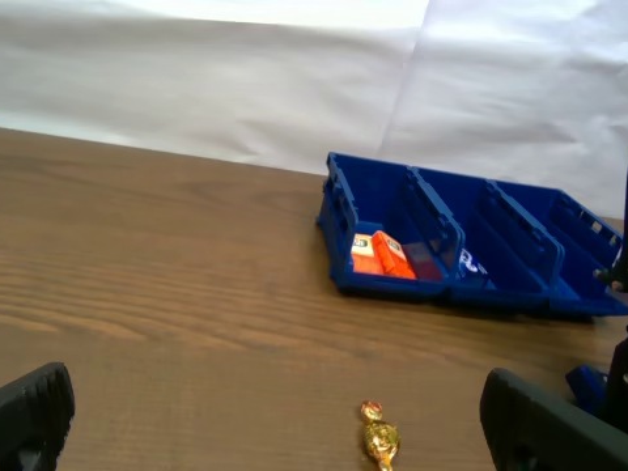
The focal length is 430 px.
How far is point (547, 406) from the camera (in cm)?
7.3
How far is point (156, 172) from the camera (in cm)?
55.0
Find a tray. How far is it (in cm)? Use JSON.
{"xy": [539, 247], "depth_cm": 40.1}
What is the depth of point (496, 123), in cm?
58.7
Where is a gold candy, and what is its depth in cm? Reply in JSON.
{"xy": [378, 431], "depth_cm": 26.8}
